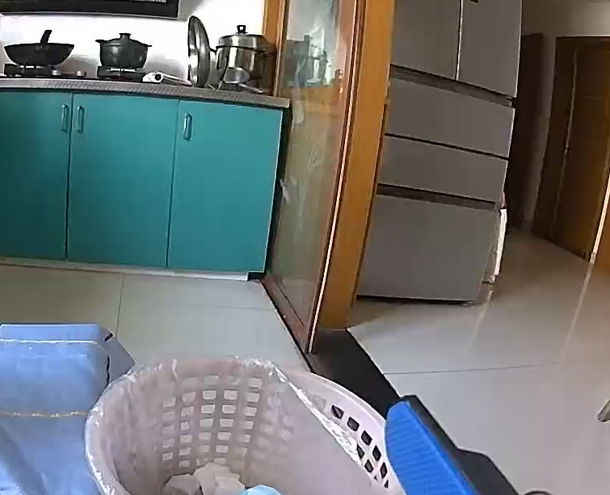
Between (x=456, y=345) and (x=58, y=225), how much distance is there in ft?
5.581

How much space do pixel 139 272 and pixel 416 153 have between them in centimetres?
128.9

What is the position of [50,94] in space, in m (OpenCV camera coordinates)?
(-0.963, -0.618, 1.688)

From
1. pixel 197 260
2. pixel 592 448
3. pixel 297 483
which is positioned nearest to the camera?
pixel 297 483

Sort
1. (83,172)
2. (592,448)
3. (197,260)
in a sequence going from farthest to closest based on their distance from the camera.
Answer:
(197,260), (83,172), (592,448)

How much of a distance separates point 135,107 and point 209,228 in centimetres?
58.7

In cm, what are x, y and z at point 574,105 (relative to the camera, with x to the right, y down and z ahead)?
(281.1, -139.9, 436.0)

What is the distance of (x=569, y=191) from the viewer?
14.612 feet

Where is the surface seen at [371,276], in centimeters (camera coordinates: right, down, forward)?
(29.3, 12.4, 216.9)

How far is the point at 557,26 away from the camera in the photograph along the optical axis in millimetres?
4321

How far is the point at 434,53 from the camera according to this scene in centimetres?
195.7

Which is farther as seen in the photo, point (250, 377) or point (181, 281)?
point (181, 281)

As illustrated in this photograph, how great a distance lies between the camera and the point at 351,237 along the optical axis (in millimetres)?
1678

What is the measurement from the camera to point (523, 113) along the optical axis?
4.664 metres

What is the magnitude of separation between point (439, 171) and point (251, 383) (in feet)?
5.868

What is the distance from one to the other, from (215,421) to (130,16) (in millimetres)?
2199

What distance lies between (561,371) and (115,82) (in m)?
2.162

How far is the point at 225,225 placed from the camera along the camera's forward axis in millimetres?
2074

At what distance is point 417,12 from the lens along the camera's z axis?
1.885 metres

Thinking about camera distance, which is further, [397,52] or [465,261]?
[465,261]

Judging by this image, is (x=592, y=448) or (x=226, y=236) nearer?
(x=592, y=448)

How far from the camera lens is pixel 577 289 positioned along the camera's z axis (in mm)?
3175

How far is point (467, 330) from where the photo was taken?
83.28 inches
